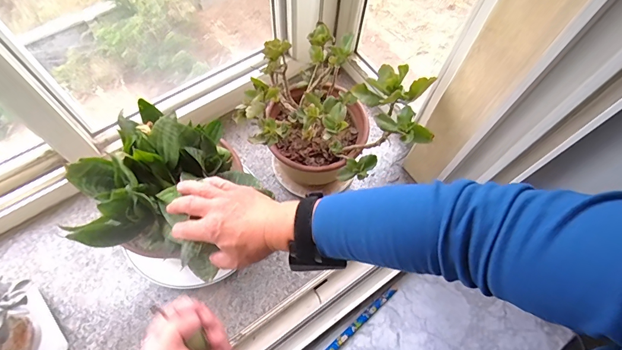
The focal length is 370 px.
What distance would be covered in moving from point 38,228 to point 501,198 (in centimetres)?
79.2

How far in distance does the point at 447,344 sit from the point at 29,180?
2.697 ft

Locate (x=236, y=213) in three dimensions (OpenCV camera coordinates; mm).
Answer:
(-85, 44, 418)

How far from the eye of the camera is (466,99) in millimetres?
529

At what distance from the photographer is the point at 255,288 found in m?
0.664

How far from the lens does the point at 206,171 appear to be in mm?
552

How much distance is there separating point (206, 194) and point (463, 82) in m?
0.383

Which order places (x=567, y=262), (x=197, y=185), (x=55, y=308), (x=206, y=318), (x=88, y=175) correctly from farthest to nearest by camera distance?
(x=55, y=308) → (x=88, y=175) → (x=197, y=185) → (x=206, y=318) → (x=567, y=262)

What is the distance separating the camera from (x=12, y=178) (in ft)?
2.232

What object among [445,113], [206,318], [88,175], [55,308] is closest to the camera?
[206,318]

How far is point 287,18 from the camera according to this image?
712 mm

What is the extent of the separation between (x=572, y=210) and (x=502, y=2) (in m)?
0.272

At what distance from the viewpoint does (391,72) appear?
1.856 ft

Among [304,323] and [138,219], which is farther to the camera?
[304,323]

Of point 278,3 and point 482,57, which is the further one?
point 278,3

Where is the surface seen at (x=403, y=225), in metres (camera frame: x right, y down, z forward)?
(0.082, 0.044, 0.324)

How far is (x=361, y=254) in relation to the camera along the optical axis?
358 mm

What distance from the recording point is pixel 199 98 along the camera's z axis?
0.771 meters

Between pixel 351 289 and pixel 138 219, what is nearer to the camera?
pixel 138 219

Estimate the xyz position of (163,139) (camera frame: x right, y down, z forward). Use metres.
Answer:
(-0.200, -0.048, 0.496)

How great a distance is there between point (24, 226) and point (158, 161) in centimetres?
41.5

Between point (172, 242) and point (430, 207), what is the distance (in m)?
0.336

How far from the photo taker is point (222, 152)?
599mm
